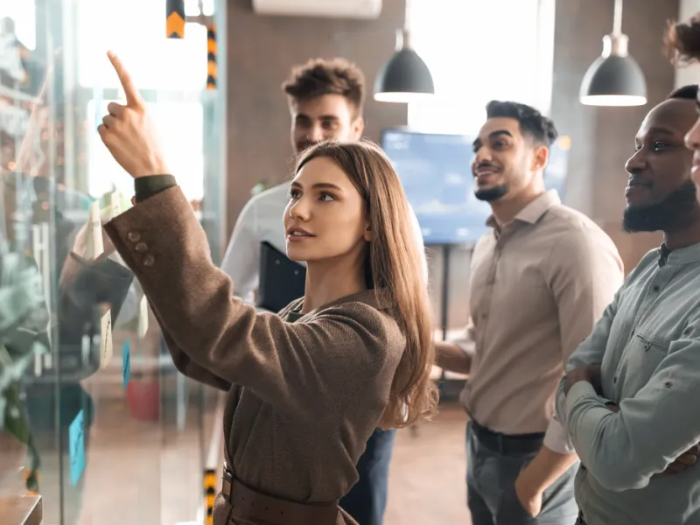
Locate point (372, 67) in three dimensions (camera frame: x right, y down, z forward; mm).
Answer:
(170, -1487, 5410)

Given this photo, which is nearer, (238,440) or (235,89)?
(238,440)

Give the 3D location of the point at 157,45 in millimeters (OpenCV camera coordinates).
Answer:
(-484, -548, 1786)

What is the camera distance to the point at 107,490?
1320mm

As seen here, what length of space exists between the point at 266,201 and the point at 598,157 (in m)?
4.23

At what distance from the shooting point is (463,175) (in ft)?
17.2

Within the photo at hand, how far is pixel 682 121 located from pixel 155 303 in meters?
0.93

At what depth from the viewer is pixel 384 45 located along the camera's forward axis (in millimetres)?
5406

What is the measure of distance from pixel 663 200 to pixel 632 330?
0.75 ft

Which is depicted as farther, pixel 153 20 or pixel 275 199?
pixel 275 199

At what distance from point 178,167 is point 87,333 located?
124cm

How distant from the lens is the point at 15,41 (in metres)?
0.77

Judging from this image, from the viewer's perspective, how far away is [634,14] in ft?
18.7

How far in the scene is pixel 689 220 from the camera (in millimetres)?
1179

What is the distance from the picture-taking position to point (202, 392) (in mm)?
2750

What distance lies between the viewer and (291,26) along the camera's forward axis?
209 inches

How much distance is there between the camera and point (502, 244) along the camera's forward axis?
1.98m

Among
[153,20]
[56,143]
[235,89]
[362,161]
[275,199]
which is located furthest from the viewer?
[235,89]

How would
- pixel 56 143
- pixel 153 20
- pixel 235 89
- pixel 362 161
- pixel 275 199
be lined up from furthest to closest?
pixel 235 89 > pixel 275 199 > pixel 153 20 > pixel 362 161 > pixel 56 143

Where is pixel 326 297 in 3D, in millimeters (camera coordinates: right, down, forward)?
(-38, 58, 1158)

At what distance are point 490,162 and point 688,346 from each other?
1.09 m

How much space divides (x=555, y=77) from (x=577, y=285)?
431 centimetres
